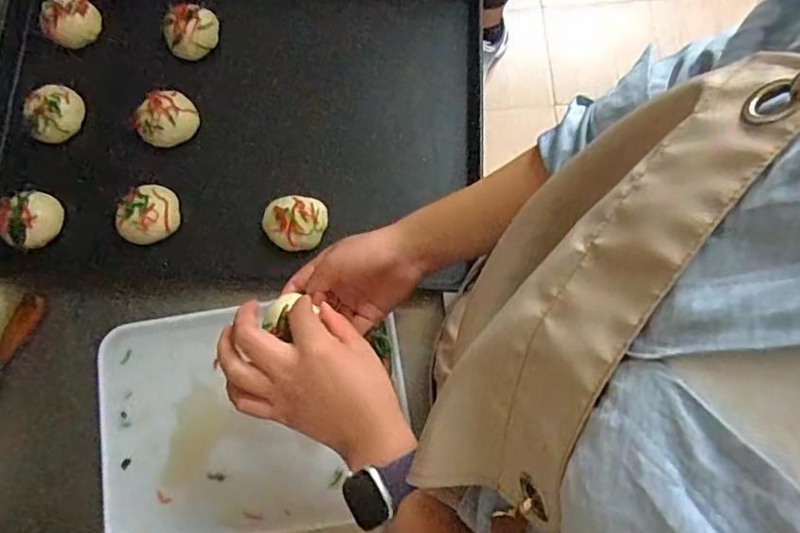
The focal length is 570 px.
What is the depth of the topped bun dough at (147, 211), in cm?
64.5
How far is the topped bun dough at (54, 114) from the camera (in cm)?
69.0
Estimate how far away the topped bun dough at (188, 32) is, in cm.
70.0
